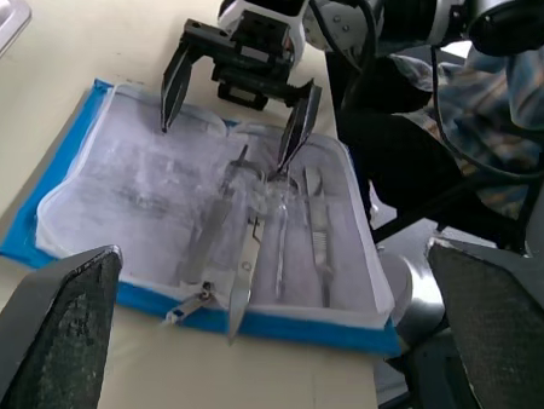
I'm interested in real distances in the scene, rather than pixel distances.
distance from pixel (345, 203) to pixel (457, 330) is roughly 19.7 cm
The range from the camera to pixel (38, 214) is 21.1 cm.
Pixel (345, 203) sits 29.1 cm from the camera.
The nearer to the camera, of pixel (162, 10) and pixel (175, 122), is pixel (175, 122).
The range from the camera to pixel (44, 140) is 26.1 cm.
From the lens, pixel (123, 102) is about 30.3 cm away.
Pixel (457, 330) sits 9.6 cm from the camera.
